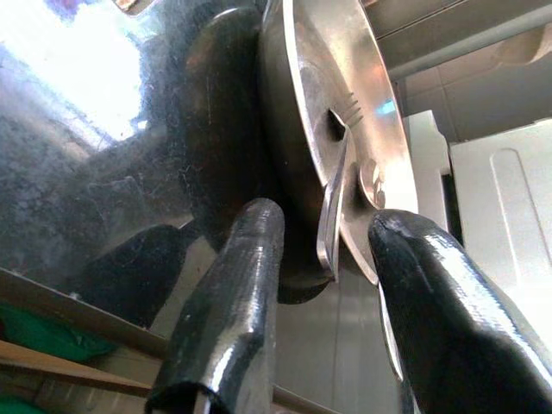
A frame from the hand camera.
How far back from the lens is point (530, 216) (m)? 0.392 meters
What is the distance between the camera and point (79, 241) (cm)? 8.0 centimeters
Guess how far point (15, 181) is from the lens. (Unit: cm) 7.2 centimeters
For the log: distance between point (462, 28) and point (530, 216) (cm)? 22.9 centimeters
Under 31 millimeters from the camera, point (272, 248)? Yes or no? no
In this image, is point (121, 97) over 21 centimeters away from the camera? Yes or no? no
